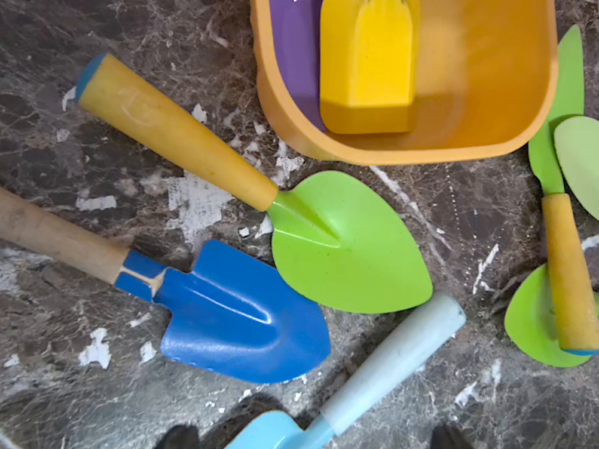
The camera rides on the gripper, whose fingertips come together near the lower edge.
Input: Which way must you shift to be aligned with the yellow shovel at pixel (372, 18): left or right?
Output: Right.
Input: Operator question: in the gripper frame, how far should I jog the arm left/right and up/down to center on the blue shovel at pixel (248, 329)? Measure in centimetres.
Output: 3.6 cm left and 6.3 cm down.
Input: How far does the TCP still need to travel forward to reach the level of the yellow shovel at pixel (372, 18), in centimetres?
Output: Approximately 18.1 cm.
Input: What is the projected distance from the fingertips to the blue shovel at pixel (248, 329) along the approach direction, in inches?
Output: Approximately 4.4 in.
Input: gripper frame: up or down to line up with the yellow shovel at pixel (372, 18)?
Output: Up.
